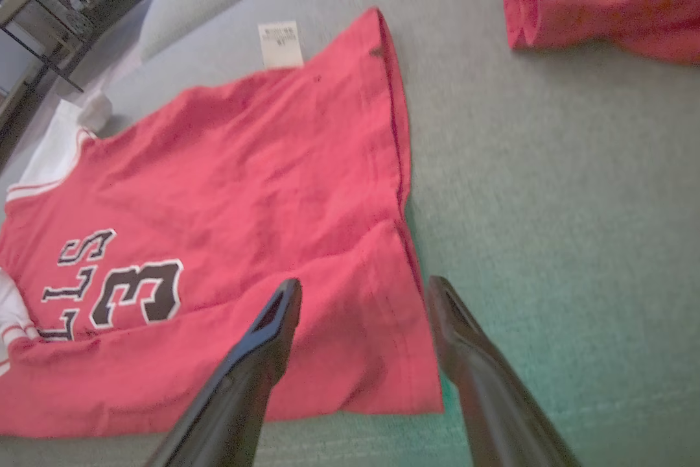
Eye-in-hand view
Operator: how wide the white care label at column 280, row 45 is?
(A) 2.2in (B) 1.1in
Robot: (B) 1.1in
